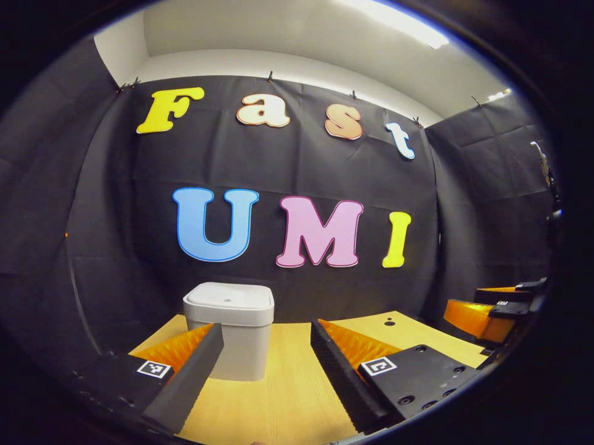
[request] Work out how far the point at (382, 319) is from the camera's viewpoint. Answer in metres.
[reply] 0.846 m.
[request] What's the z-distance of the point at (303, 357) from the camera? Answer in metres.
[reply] 0.529 m.
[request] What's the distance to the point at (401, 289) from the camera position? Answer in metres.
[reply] 0.927 m.
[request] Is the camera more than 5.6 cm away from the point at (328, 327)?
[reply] Yes.
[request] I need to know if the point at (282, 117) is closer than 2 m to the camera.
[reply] Yes.
